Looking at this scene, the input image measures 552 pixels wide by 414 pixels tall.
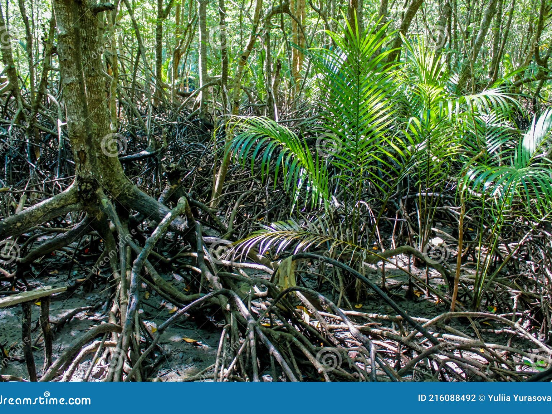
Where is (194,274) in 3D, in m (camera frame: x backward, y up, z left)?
(-2.45, -0.37, 0.45)

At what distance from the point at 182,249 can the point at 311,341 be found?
3.45ft

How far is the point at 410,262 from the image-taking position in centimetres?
285

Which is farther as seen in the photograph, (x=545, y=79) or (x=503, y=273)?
(x=545, y=79)

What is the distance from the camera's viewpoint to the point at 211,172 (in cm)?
421

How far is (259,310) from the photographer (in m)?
2.28

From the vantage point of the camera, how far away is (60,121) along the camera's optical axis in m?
3.45

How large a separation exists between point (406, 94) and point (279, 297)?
1.95 metres

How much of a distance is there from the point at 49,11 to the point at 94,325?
603 centimetres

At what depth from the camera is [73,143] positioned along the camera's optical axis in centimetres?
227

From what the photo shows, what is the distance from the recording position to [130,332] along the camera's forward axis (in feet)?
5.54

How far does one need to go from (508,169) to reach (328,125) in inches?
33.6

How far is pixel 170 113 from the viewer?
16.8ft

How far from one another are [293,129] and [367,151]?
1.90 metres

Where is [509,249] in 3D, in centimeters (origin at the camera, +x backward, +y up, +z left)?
(-260, -25, -136)

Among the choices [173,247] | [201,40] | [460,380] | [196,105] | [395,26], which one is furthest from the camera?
[395,26]

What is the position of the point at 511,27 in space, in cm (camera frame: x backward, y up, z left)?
(-1055, 423, -552)

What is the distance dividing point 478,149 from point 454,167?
1458mm

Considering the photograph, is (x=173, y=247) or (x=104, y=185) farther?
(x=173, y=247)

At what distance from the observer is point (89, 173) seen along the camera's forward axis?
91.0 inches

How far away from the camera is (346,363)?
188cm

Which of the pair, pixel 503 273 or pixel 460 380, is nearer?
pixel 460 380

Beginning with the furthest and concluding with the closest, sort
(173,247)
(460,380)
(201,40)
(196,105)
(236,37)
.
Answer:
(236,37)
(196,105)
(201,40)
(173,247)
(460,380)
